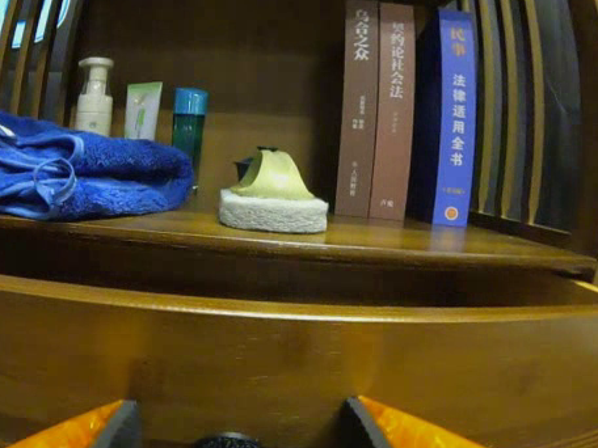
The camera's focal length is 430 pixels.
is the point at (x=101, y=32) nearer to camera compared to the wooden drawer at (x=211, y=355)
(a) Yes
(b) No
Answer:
(b)
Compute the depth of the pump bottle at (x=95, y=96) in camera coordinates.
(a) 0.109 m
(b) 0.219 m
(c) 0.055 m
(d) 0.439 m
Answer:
(d)
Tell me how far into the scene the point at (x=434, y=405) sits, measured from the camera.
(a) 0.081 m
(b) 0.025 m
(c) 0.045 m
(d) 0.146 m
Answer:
(d)
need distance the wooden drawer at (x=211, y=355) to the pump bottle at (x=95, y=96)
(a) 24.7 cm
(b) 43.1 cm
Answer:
(b)
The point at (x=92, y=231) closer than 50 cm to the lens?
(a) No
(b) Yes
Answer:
(b)
